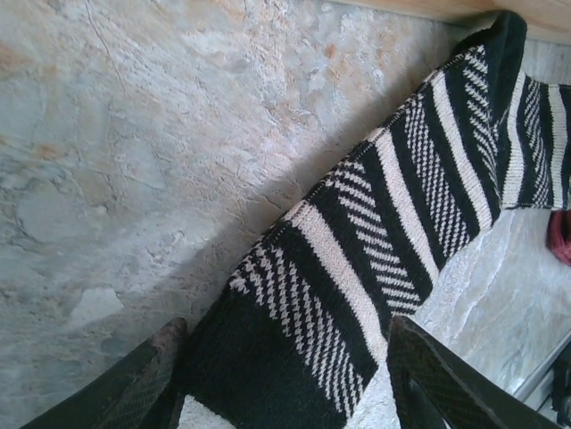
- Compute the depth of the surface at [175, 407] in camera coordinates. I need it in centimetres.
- I'd estimate 8.3 centimetres.
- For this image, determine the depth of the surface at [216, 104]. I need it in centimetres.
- It's about 9.7 centimetres away.
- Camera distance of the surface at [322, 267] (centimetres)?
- It's about 11.2 centimetres away.
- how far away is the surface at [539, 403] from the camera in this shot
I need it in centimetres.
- Somewhere near 30.1 centimetres.
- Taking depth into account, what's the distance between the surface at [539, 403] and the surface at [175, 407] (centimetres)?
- Roughly 34.9 centimetres in a straight line.
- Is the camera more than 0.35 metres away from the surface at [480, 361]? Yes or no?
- no
